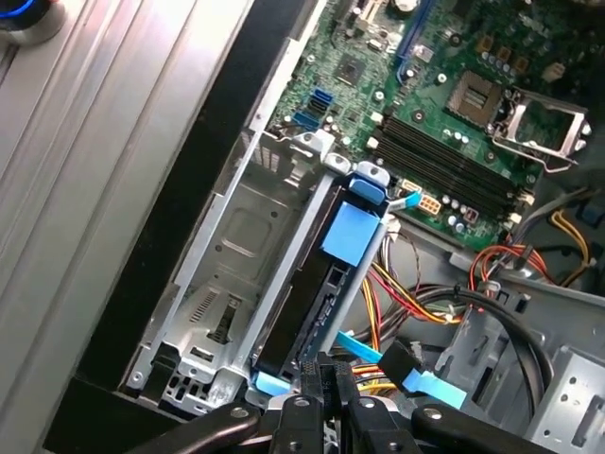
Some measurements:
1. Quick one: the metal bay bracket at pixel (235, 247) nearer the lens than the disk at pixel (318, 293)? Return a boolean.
False
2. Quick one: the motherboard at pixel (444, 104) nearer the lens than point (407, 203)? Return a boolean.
False
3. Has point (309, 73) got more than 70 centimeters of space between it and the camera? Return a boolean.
False
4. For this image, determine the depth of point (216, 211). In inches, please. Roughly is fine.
7 inches
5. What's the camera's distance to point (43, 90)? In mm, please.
313 millimeters
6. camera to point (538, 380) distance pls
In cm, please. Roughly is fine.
23 centimeters
